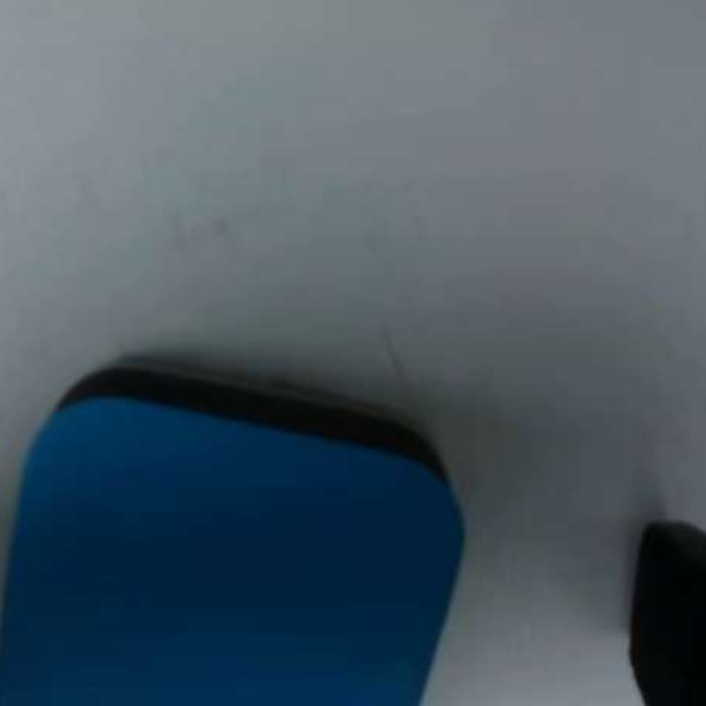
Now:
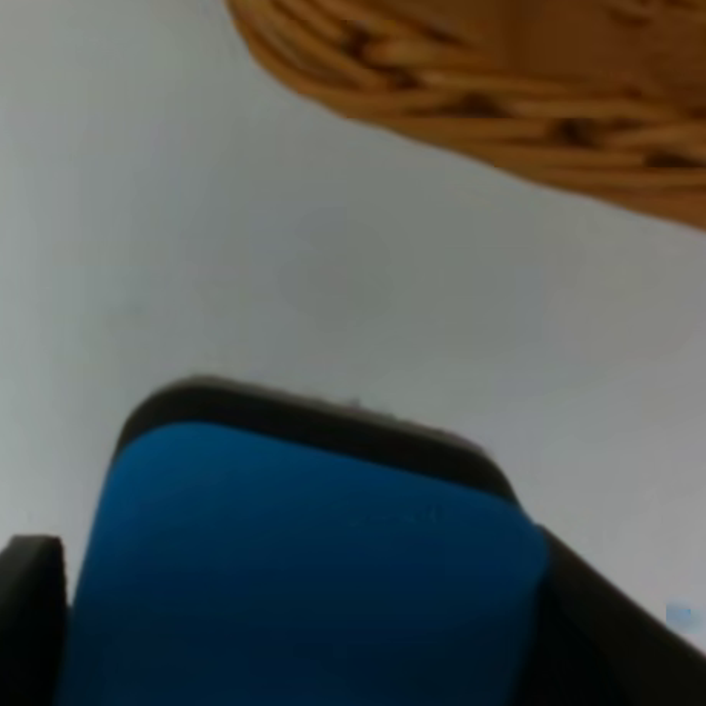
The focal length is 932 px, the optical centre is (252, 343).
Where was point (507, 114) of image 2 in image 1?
out of view
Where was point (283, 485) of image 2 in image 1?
moved
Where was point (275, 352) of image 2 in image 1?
[487, 313]
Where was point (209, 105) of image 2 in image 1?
out of view
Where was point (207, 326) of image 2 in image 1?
[375, 274]
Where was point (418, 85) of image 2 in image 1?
out of view
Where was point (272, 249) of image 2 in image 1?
[486, 139]
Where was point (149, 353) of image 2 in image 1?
[280, 322]
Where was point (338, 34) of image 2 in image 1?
out of view
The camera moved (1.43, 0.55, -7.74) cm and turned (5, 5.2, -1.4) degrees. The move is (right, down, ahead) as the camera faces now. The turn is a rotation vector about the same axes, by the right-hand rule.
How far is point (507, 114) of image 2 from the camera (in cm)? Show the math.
In image 1: out of view, so can't triangulate
Depth ≈ 12.8 cm
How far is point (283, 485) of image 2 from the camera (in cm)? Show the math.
In image 1: it moved, so can't triangulate
Depth ≈ 10.6 cm
